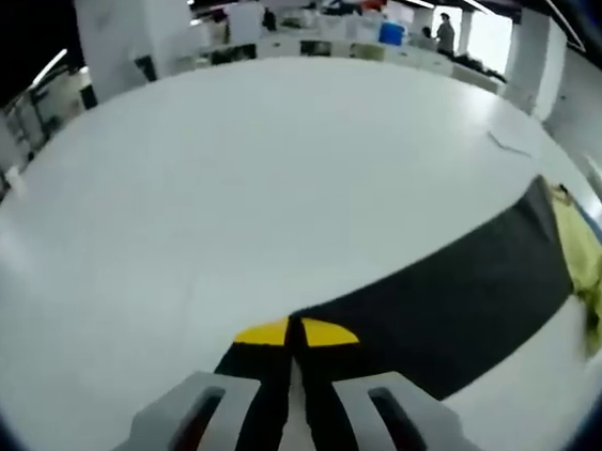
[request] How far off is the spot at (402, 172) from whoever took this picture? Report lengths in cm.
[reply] 21.5 cm
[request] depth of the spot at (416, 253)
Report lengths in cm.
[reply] 15.4 cm
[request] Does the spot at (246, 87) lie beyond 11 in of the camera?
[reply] Yep
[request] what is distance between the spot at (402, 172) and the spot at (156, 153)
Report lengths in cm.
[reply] 31.2 cm
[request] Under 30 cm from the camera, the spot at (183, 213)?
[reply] Yep
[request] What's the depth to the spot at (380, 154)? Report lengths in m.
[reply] 0.236 m
